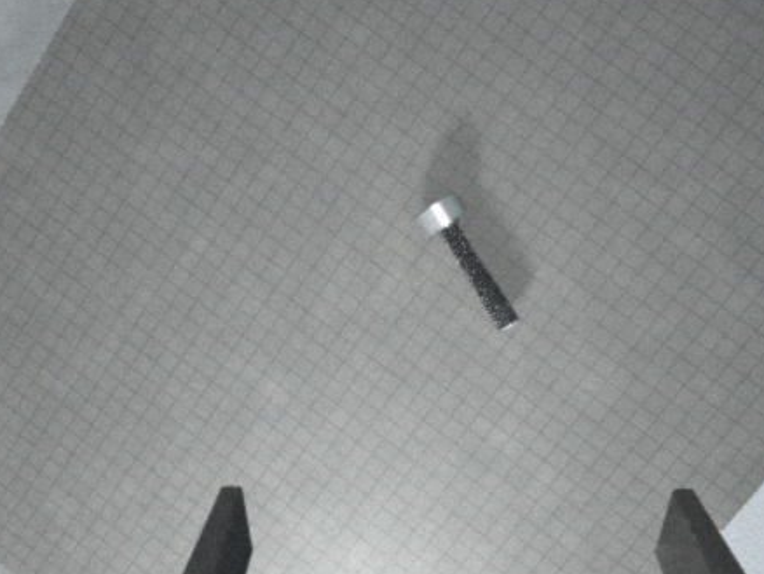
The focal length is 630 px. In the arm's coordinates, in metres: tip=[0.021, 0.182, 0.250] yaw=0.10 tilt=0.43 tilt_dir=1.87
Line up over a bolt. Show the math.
Bolt: pixel (445, 225)
Spot straight below the gripper: (462, 340)
Offset right in the picture ≈ -0.011 m
Offset up in the picture ≈ 0.071 m
Picture right, in the arm's axes = (cos(yaw), sin(yaw)) = (cos(0.10), sin(0.10)) = (0.995, 0.100)
Picture up, in the arm's axes = (-sin(yaw), cos(yaw)) = (-0.100, 0.995)
Move = offset right × picture right + offset up × picture up = -0.011 × (0.995, 0.100) + 0.071 × (-0.100, 0.995) = (-0.018, 0.070) m
New position = tip + move = (0.021, 0.182) + (-0.018, 0.070) = (0.003, 0.252) m
Distance to move = √((-0.018)² + 0.070²) = 0.072 m
Lined up before the move (within 0.02 m)? 0.072 ≥ 0.02, so no
